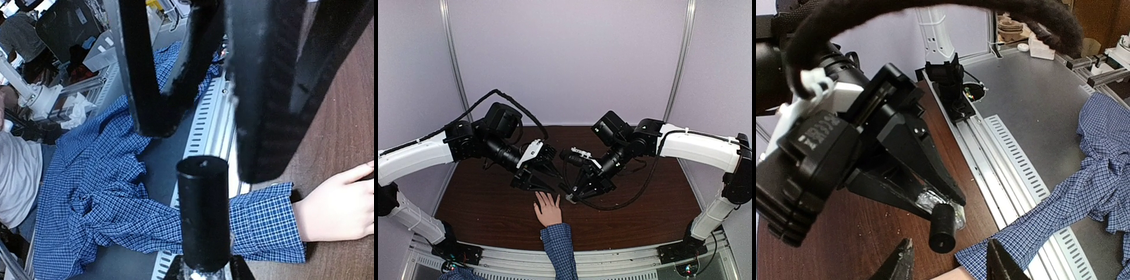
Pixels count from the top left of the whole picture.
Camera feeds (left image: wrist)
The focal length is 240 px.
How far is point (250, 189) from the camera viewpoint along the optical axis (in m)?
0.33

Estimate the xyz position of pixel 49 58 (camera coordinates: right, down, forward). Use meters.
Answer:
(-1.576, -0.915, 2.308)

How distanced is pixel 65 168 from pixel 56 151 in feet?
0.32

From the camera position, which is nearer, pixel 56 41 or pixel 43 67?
pixel 56 41

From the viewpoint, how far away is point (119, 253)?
385 mm

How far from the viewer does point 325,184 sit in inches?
10.18

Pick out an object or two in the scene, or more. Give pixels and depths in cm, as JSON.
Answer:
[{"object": "polish bottle", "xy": [202, 211], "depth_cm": 5.9}]

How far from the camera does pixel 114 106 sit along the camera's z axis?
55.6 cm

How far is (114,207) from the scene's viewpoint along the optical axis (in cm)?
36.2

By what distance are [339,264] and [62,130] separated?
2.750ft

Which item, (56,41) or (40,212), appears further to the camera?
(56,41)

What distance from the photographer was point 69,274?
14.32 inches

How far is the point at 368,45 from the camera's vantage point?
32.8 cm

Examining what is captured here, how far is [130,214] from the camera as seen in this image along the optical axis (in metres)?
0.36

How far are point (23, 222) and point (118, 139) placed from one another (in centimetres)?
60.9

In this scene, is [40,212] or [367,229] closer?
[367,229]

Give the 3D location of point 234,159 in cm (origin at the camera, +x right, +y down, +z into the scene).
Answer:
(7.4, 3.1, 36.8)

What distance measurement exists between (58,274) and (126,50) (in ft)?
1.74
